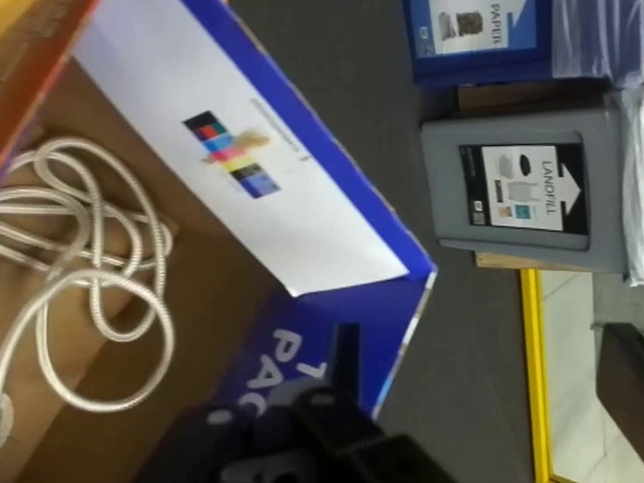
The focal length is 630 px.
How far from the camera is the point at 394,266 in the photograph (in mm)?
259

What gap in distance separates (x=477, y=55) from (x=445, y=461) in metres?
1.529

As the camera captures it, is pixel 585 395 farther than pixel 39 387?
Yes

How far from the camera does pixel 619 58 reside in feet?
5.528

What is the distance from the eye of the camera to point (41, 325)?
367 mm

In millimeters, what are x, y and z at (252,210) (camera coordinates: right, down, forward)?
(-28, -13, 268)

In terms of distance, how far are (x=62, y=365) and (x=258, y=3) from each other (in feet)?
4.728

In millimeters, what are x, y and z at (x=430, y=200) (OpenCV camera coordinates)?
(386, -147, 2240)

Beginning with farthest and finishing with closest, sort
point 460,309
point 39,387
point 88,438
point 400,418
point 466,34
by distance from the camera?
point 460,309
point 400,418
point 466,34
point 39,387
point 88,438

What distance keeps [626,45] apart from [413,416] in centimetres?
139.9

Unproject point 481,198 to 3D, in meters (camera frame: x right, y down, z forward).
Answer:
(0.546, -0.148, 2.147)

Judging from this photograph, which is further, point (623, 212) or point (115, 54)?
point (623, 212)

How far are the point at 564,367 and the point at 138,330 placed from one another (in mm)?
3156

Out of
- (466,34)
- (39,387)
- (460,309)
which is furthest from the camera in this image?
(460,309)

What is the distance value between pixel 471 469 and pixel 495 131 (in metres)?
1.437

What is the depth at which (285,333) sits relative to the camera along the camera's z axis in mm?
289

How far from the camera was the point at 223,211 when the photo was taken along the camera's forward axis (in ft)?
0.909

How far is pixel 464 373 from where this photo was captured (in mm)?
2495

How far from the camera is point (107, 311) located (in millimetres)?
412

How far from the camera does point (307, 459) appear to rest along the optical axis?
9.5 cm

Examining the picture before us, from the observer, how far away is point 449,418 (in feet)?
8.011

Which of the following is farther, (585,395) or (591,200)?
(585,395)

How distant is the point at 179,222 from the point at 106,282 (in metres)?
0.058
